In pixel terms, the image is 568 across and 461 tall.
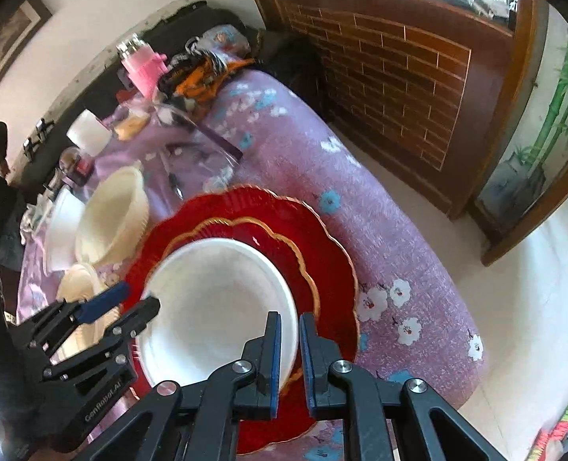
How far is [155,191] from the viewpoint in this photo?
0.985 ft

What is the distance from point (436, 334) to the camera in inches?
5.51

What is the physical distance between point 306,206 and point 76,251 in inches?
12.37

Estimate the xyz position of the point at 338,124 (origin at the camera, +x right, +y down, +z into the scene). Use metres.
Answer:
(0.287, -0.574, 1.200)

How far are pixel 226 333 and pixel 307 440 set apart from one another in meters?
0.107

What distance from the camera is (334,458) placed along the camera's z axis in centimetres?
11.9

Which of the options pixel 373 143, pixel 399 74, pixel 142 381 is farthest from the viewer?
pixel 373 143

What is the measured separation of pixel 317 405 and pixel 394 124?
100.3 centimetres

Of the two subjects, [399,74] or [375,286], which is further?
[399,74]

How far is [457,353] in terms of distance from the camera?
130 millimetres

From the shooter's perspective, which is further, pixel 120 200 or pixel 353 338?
pixel 120 200

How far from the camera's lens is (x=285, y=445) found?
13.0cm

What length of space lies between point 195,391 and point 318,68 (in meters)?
1.293

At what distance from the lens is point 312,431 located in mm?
132

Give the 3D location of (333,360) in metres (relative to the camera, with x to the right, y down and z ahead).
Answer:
(0.019, 0.048, 0.081)

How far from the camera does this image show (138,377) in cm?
14.9

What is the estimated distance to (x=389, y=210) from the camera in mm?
190

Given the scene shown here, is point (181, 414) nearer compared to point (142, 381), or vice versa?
point (181, 414)

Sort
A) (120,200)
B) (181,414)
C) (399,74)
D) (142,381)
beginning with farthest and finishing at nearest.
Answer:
1. (399,74)
2. (120,200)
3. (142,381)
4. (181,414)

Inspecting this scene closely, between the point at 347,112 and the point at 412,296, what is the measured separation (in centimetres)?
111.0

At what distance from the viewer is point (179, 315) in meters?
0.178

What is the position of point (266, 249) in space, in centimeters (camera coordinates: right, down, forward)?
(-1.4, 1.5, 19.1)

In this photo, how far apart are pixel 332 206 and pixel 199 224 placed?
0.119 metres
